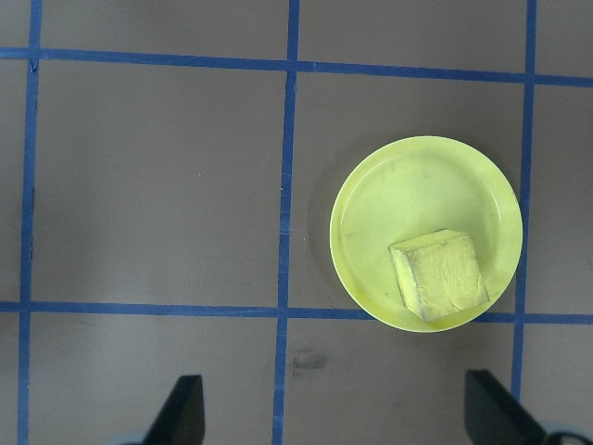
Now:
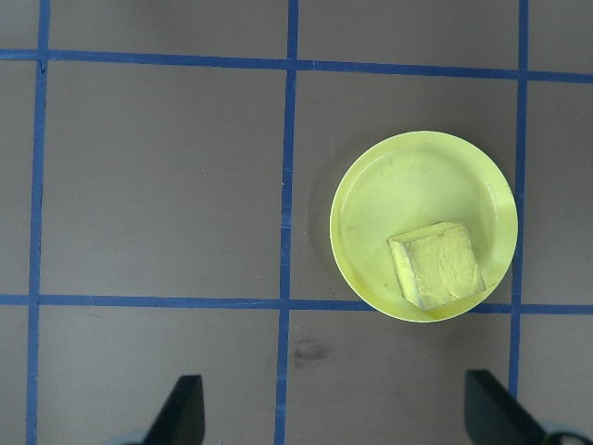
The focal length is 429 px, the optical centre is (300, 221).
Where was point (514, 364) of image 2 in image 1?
[516, 375]
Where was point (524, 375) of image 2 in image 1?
[527, 385]
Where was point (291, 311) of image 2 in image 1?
[289, 320]
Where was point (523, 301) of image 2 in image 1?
[526, 311]
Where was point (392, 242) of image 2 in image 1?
[393, 250]
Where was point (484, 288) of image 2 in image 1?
[487, 299]
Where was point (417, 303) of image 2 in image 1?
[419, 313]
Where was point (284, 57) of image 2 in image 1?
[284, 57]
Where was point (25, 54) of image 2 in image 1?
[16, 52]
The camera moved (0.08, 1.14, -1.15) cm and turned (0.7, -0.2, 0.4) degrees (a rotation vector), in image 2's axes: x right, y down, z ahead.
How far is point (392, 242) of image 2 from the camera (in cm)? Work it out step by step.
Match in image 1: (393, 250)
Lens distortion: small
With the camera's turn undone = (393, 250) rotated by (-0.7, 0.2, -0.4) degrees = (395, 255)
Shift in y = 255 − 242 = 13 px
Pixels from centre = 255 − 221 = 34 px
Depth = (focal length × move down − pixels from centre × move ahead) ÷ shift = (429 × 1.14 − 34 × (-1.15)) ÷ 13 = (489.06 − (-39.1)) ÷ 13 = 528.16 ÷ 13 = 40.6 cm
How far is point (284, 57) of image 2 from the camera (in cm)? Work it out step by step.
Match in image 1: (284, 57)
Lens distortion: small
With the camera's turn undone = (284, 57) rotated by (-0.7, 0.2, -0.4) degrees = (284, 63)
Shift in y = 63 − 57 = 6 px, too small to triangulate
Depth ≈ 42.2 cm
